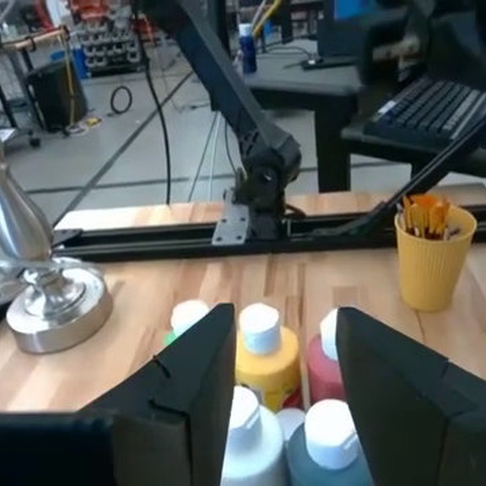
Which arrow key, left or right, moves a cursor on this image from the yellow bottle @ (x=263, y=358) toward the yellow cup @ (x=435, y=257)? right
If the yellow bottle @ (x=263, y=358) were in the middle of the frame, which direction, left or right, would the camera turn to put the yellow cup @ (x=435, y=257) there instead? right
